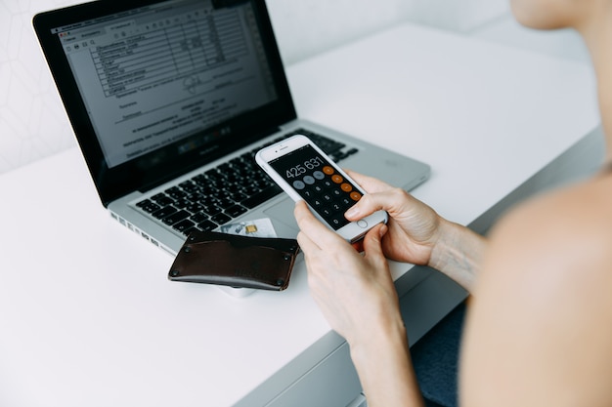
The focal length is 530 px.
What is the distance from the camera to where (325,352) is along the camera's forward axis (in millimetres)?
497

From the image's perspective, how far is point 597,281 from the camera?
260mm

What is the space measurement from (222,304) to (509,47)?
2.71ft

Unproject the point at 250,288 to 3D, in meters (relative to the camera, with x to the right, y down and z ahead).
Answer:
(-0.05, 0.08, 0.51)

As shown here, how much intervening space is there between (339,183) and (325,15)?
0.66 meters

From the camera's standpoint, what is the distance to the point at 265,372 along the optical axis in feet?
1.48

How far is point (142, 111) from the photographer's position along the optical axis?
2.21ft

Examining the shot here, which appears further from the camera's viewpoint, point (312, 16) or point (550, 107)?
point (312, 16)

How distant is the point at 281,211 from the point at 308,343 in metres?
0.18

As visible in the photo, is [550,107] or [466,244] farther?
[550,107]

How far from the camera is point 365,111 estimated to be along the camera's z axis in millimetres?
871

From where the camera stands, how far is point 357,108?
882 mm

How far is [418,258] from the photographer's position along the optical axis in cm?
57

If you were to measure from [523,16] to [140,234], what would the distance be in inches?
17.7

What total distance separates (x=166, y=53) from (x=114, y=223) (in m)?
0.23

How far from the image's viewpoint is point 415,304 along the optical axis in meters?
0.60

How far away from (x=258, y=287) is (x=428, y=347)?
0.29 meters

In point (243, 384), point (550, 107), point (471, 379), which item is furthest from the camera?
point (550, 107)

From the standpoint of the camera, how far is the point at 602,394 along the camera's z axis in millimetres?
291

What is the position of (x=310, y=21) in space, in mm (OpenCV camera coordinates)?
(9, -376, 1101)

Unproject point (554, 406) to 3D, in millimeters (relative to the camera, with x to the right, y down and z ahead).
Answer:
(135, 111, 290)

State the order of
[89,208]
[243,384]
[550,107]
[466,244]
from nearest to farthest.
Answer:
1. [243,384]
2. [466,244]
3. [89,208]
4. [550,107]

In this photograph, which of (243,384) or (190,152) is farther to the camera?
(190,152)
